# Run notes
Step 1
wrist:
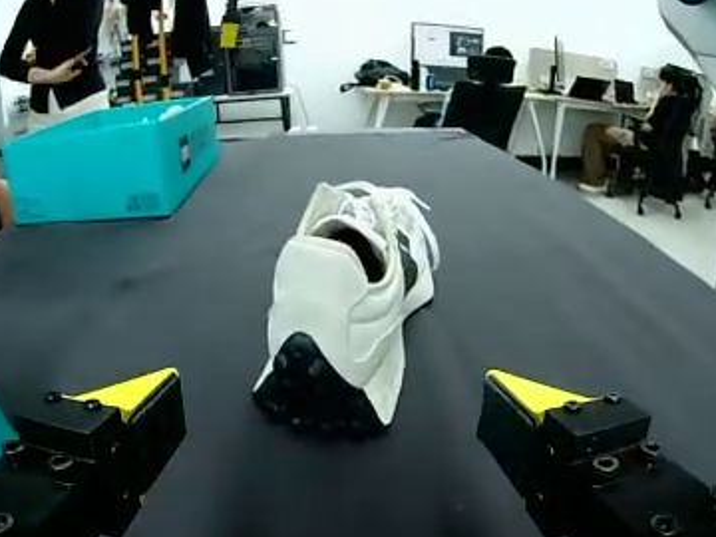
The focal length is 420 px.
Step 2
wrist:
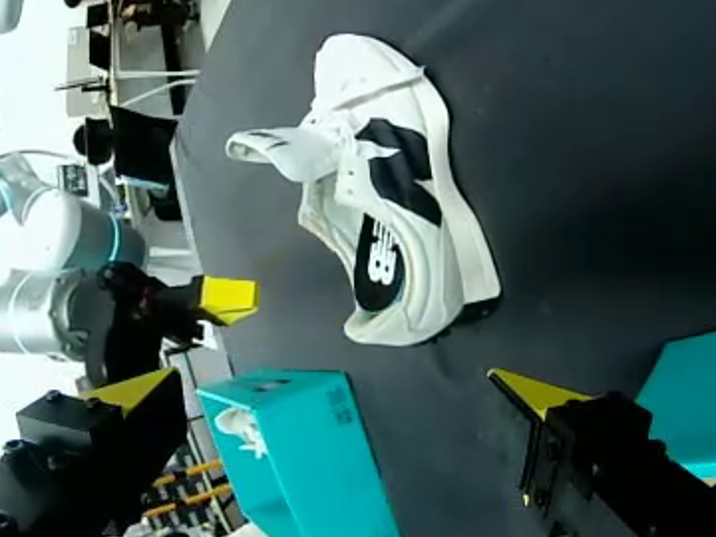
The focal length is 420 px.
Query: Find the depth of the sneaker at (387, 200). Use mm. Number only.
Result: 305
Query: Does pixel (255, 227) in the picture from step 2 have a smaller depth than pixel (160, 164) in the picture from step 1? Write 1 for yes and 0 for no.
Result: 0
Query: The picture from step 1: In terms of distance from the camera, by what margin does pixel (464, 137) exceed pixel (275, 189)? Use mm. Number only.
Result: 394
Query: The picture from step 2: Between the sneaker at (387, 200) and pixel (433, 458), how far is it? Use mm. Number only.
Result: 315
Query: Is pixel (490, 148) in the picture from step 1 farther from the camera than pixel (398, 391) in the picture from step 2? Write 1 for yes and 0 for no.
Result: 1
